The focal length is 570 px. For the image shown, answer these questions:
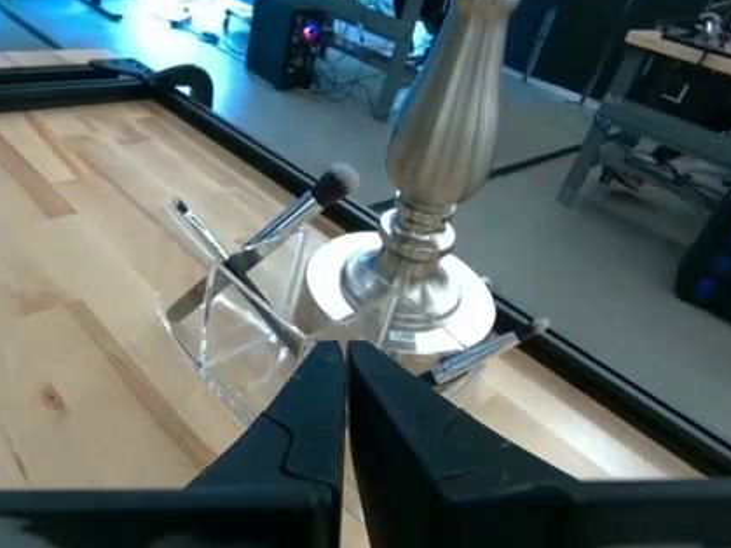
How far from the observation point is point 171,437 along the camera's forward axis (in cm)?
28.0

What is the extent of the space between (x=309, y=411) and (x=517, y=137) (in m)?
3.826

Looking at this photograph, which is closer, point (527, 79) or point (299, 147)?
point (299, 147)

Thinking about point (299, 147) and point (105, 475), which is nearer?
point (105, 475)

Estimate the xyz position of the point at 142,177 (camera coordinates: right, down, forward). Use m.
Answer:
(-0.199, -0.087, 0.486)

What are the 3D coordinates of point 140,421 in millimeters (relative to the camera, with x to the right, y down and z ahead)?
(-116, 76, 281)

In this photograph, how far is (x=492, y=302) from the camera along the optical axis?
385mm

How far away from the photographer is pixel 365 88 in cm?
352.0

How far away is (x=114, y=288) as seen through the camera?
1.169 ft

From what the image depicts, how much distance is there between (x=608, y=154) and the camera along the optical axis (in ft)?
9.763

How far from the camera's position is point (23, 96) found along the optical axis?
0.529 meters

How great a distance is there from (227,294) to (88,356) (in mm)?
89

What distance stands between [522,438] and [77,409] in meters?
0.250

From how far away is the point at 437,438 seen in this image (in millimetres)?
69

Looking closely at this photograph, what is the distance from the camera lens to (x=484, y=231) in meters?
2.483

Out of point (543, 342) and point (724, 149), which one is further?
point (724, 149)

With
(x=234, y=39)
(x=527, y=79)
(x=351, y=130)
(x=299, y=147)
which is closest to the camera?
(x=299, y=147)

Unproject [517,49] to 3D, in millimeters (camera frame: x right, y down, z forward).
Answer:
(1204, -1804, 4696)

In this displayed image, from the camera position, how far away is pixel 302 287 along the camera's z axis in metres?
0.368

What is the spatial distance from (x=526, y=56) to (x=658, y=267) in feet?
8.809

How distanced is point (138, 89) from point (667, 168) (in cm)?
278.4

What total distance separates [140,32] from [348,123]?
162.8 cm

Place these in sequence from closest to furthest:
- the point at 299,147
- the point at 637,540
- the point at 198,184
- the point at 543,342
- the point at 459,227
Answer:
the point at 637,540, the point at 543,342, the point at 198,184, the point at 459,227, the point at 299,147
